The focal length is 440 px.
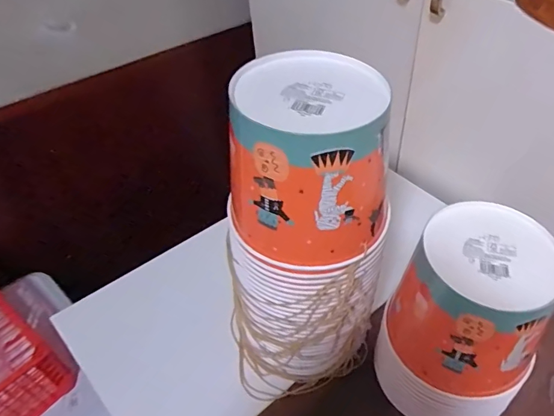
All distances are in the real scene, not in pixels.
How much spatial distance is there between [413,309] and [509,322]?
9.1 cm

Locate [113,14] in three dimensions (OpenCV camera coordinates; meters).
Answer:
(-0.368, -0.446, 1.097)

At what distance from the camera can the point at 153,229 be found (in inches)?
53.32

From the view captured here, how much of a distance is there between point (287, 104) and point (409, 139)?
1.775ft

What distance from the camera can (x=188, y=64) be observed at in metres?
1.10

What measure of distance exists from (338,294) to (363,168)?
0.14 m

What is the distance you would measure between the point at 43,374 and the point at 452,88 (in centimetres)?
90.8

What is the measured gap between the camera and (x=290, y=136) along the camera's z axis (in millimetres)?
325

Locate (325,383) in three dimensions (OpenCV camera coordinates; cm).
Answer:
(6.0, 21.1, 52.6)

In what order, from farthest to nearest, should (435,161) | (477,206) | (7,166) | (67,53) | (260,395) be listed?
(67,53)
(7,166)
(435,161)
(260,395)
(477,206)

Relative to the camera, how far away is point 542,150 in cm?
78.8

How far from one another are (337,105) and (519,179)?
63.1cm

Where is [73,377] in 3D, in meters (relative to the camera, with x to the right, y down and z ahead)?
(-0.386, 0.328, 0.920)

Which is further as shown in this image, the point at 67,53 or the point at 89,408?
the point at 67,53

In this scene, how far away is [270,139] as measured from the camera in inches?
13.06

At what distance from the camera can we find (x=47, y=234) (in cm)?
117.2

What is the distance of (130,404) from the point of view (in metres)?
0.76

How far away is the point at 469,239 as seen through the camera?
0.40 metres

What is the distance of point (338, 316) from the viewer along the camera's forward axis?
0.45 meters

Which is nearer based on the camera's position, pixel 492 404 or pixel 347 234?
pixel 347 234

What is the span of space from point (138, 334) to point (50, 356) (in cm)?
21.7

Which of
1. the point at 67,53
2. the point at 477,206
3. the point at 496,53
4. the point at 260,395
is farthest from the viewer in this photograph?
the point at 67,53

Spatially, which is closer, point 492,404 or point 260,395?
point 492,404
